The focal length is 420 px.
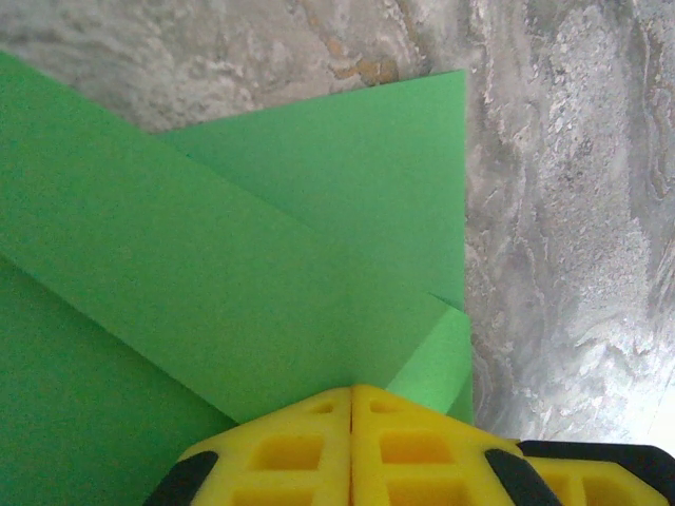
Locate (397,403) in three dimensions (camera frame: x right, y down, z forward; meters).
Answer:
(0.010, 0.029, 0.079)

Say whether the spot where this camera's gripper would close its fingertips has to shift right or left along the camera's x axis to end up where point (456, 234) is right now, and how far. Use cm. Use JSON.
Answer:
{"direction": "right", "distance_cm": 2.5}

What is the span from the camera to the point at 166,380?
62mm

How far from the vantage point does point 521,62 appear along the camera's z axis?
9.5cm

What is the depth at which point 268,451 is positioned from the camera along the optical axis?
6.6cm

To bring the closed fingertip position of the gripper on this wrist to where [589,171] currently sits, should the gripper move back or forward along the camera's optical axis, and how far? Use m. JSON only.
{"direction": "forward", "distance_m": 0.038}

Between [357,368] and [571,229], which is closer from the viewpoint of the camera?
[357,368]

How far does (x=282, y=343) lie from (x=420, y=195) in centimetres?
4.0

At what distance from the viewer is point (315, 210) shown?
0.227 ft

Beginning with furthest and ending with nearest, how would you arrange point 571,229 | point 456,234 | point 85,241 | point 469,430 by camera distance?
point 571,229 > point 456,234 > point 469,430 > point 85,241

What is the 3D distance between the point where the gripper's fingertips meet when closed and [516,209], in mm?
68

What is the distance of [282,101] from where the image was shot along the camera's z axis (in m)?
0.063

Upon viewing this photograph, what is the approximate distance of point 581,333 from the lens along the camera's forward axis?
0.556 feet

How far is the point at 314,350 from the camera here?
7.7 centimetres

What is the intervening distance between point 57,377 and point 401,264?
6.2 cm

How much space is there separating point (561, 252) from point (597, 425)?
0.148m

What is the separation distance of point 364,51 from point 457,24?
0.024m

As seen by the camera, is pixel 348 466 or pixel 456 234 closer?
pixel 348 466

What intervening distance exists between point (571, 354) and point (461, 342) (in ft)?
0.294

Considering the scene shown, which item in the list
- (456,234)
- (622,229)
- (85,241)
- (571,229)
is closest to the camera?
(85,241)

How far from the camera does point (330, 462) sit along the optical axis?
60mm

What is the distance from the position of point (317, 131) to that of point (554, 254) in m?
0.101

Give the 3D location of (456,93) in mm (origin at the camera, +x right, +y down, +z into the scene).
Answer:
(23, -33, 84)

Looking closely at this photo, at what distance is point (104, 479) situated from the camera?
6.1 centimetres

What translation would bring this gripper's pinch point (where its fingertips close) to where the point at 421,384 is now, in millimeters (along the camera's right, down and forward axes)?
(18, -2, 10)

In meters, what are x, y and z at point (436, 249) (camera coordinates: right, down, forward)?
(0.021, -0.001, 0.094)

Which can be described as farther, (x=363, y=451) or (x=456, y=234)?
(x=456, y=234)
